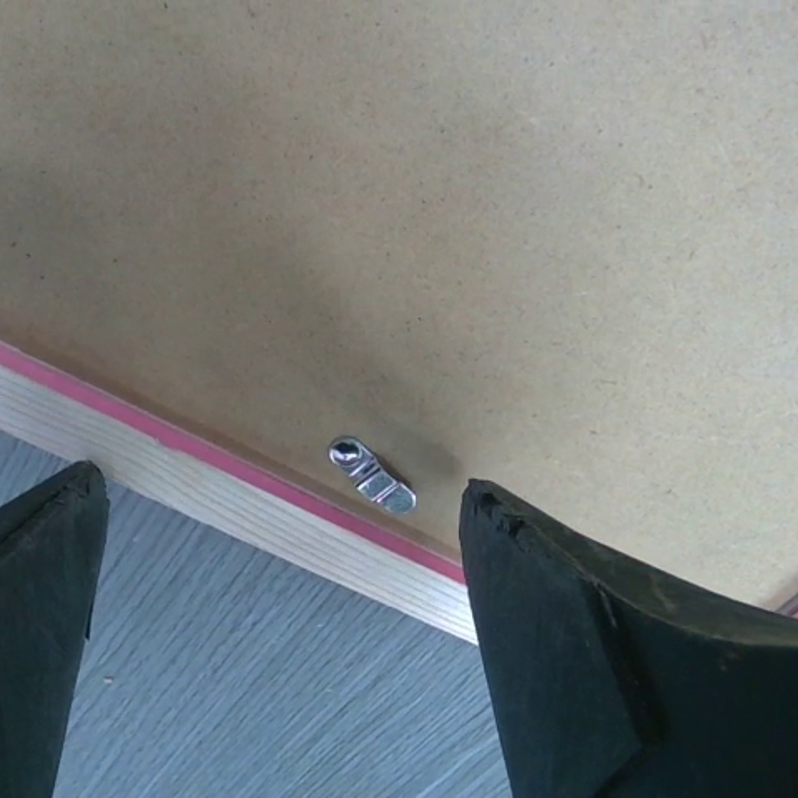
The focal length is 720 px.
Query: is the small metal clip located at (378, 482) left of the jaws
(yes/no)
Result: no
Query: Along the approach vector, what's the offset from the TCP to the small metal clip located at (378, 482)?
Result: 0.6 cm ahead.
